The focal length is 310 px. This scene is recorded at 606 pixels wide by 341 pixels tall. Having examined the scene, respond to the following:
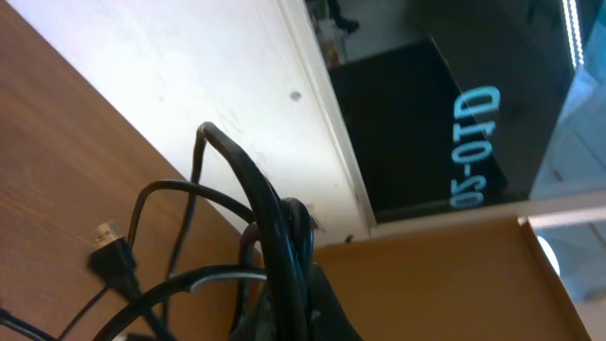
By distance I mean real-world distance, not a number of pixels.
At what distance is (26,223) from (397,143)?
0.672m

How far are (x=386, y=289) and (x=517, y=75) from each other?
604 mm

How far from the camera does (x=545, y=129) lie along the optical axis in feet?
2.163

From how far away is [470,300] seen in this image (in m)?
0.765

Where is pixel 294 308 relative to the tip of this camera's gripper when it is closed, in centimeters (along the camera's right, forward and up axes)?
(-0.1, -3.0, 0.4)

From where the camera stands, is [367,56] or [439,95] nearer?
[367,56]

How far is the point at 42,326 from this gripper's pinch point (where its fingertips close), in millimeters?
478

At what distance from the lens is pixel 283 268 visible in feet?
0.232

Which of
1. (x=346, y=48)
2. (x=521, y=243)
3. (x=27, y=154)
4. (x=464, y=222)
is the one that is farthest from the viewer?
(x=464, y=222)

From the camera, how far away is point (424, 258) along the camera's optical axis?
86.9 centimetres

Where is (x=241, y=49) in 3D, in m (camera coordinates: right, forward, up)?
(-0.098, 0.486, 0.192)

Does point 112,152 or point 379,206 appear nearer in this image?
point 112,152

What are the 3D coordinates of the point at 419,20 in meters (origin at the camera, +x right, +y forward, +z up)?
(0.188, 0.494, 0.244)

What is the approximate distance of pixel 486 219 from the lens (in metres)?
0.877

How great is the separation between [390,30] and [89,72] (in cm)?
51.3

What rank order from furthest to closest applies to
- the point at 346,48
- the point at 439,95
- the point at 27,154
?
the point at 439,95 > the point at 346,48 > the point at 27,154

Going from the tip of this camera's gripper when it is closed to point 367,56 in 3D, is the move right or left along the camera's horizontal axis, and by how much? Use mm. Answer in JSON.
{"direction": "right", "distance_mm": 115}

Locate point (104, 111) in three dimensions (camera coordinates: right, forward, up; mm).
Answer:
(-360, 551, 108)

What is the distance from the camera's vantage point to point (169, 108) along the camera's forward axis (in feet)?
1.882

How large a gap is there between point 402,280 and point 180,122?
0.699 metres

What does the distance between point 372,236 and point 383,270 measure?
0.371 feet

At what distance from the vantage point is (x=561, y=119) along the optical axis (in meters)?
0.637

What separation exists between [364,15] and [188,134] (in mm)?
397

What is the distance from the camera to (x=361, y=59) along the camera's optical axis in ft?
1.802

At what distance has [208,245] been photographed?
2.520 ft

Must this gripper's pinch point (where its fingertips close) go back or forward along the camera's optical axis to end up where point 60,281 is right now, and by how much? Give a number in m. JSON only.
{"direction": "forward", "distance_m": 0.327}

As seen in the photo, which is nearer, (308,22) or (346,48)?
(308,22)
